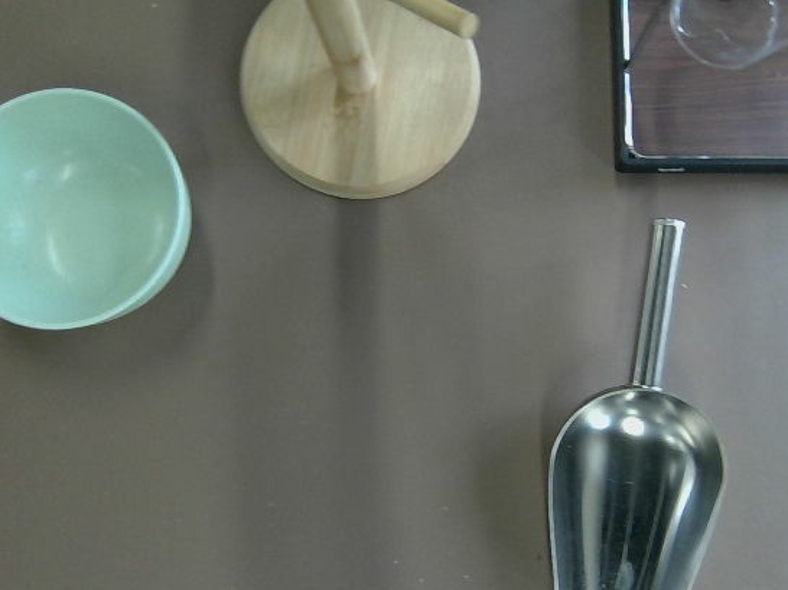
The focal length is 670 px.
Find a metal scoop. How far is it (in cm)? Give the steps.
Location: (637, 470)
Opposite edges: (566, 423), (709, 423)
Size in pixels = 709 − 566 = 143 px
True size ≈ 7.7 cm
Distance = focal length × true size / size in pixels = 670 × 7.7 / 143 = 36.1 cm
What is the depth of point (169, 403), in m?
0.409
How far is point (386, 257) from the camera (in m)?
0.418
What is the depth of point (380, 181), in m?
0.412
